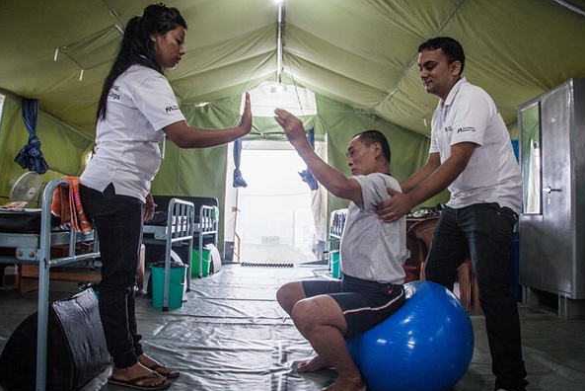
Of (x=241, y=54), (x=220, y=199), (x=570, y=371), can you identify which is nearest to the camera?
(x=570, y=371)

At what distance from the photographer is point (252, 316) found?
335cm

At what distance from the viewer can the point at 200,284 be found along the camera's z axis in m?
4.91

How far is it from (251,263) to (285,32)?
401 centimetres

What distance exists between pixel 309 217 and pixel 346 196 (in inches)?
262

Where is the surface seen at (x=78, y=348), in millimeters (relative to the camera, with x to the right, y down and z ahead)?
(-927, 662, 1823)

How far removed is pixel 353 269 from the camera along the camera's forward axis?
1778mm

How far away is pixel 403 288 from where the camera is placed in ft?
6.01

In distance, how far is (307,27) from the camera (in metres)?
5.37

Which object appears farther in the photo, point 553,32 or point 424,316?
point 553,32

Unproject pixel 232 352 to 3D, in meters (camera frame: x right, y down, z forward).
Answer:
(-0.34, 0.91, 2.38)

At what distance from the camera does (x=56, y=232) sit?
1824mm

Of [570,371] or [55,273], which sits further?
[55,273]

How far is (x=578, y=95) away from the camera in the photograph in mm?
3350

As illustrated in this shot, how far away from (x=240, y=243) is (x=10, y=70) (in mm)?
4905

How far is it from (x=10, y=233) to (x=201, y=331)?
144 centimetres

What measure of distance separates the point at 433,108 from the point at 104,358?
5.20 metres

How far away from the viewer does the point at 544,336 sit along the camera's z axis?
282 centimetres

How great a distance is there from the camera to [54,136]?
5.85 metres

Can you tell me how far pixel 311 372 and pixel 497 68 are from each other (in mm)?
3302

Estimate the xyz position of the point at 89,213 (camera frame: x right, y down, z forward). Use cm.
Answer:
(-87, 8, 179)

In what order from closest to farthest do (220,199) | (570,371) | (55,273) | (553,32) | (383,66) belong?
(570,371)
(553,32)
(55,273)
(383,66)
(220,199)
